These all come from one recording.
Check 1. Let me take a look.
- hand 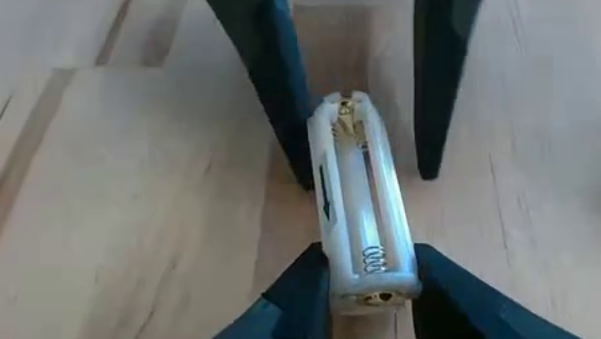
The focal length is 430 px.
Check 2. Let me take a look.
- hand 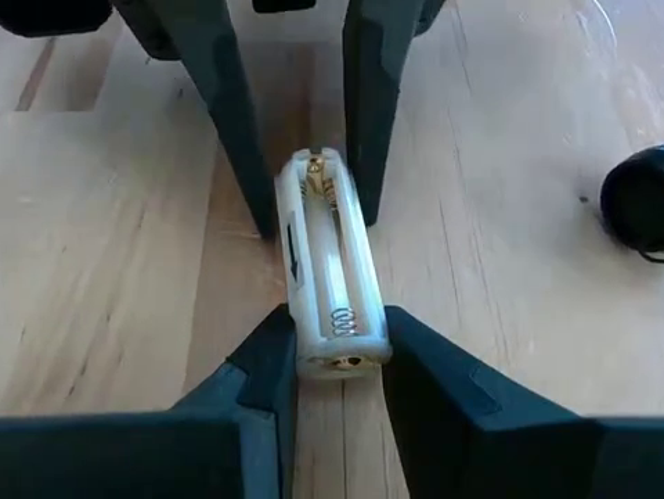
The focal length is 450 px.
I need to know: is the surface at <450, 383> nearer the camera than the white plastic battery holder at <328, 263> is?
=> Yes.
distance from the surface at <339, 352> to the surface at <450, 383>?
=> I'd say 1.0 inches.
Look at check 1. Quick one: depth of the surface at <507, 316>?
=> 2.6 inches or so.
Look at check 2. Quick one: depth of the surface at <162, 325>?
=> Looks like 4.4 inches.
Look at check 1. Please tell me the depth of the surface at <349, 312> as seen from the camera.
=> It's roughly 3.8 inches from the lens.
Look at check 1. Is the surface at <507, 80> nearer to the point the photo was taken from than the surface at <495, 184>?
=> No.
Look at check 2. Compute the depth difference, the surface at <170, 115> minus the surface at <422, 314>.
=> My estimate is 1.1 inches.
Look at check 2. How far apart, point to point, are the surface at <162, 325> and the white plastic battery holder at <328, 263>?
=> Just about 1.8 inches.
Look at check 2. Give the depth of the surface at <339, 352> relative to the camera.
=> About 3.5 inches from the camera.
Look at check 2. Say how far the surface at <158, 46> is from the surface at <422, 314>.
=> Close to 3.8 inches.
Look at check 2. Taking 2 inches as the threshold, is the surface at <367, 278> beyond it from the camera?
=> Yes.
